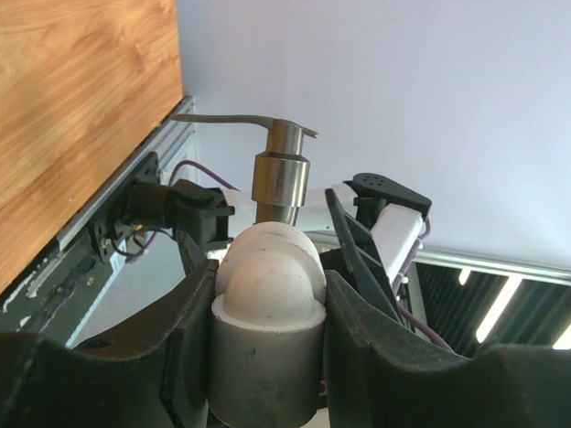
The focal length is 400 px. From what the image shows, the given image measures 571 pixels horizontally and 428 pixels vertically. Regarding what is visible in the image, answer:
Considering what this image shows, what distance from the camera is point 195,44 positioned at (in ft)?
2.356

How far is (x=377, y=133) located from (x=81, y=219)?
1.814 feet

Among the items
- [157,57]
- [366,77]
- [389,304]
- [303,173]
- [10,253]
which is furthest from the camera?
[366,77]

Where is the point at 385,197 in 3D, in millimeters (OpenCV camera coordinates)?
(139, -23, 555)

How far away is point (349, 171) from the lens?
0.832 meters

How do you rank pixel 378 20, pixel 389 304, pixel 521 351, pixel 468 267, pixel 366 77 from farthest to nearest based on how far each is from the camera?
pixel 468 267
pixel 366 77
pixel 378 20
pixel 389 304
pixel 521 351

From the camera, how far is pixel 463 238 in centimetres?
89.4

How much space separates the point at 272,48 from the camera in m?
0.707

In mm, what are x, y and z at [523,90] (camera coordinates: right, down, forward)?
(416, -215, 700)

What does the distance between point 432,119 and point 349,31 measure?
0.739 feet

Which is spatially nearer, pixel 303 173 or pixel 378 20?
pixel 303 173

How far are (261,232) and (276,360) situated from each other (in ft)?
0.139

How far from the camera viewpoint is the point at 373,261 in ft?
0.879

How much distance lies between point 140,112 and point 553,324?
10.753 feet

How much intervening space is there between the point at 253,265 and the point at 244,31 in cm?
67.6

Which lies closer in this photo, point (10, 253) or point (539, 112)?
point (10, 253)

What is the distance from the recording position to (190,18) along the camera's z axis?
69.1cm

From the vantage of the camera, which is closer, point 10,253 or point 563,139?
point 10,253

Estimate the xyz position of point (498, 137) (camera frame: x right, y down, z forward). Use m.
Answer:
(0.399, -0.144, 0.753)

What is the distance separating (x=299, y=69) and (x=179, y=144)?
0.261m

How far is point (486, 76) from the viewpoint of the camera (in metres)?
0.694

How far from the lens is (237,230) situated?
0.534 m

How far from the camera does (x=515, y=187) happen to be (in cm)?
80.6
